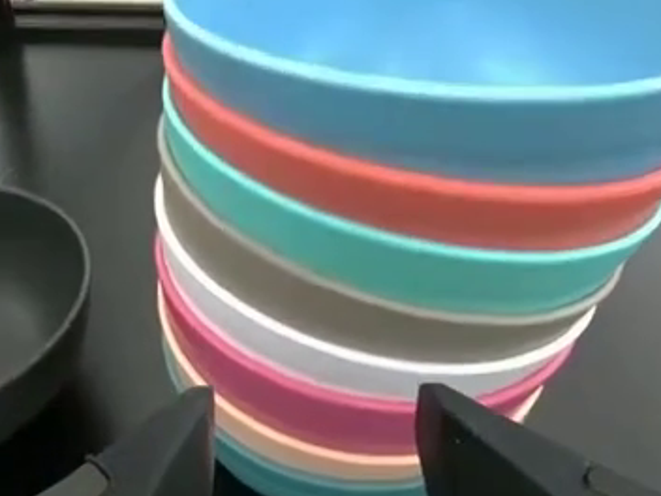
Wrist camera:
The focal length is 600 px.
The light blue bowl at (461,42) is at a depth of 9 inches.
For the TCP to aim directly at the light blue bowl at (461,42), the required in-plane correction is 3 inches right and 3 inches up.
